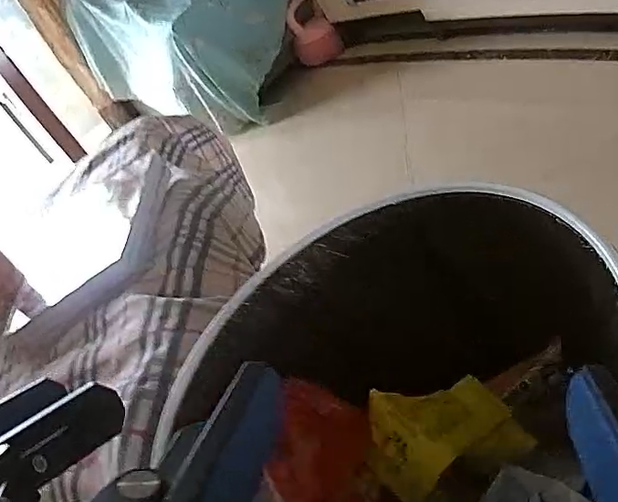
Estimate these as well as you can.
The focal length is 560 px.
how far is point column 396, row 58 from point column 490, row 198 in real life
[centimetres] 156.3 centimetres
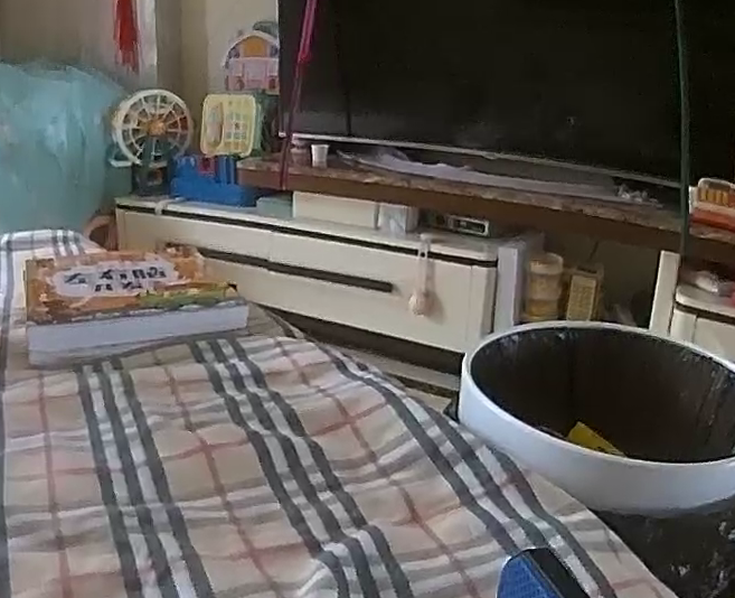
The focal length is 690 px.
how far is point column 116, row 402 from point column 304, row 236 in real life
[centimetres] 137.5 centimetres
